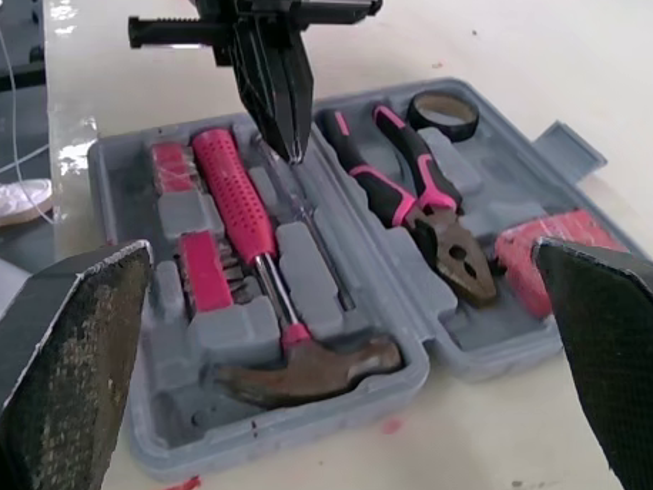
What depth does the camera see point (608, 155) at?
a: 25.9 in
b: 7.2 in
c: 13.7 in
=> c
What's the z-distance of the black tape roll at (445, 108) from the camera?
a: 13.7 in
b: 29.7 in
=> a
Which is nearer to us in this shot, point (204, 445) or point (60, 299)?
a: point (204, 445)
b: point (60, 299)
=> b
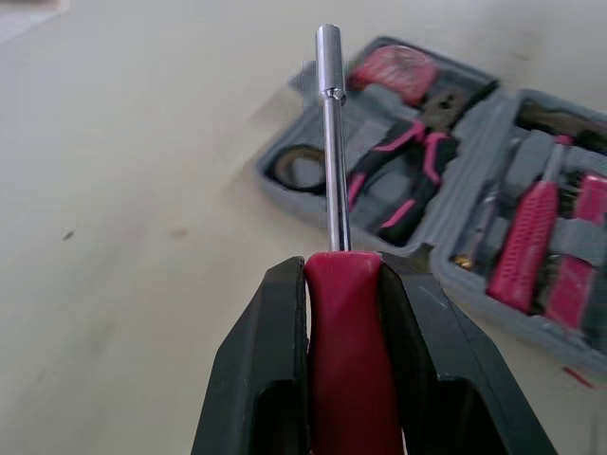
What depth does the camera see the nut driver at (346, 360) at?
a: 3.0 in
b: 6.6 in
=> a
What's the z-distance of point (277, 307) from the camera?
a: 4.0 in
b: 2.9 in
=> b
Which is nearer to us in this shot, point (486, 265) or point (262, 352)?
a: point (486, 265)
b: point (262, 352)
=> b
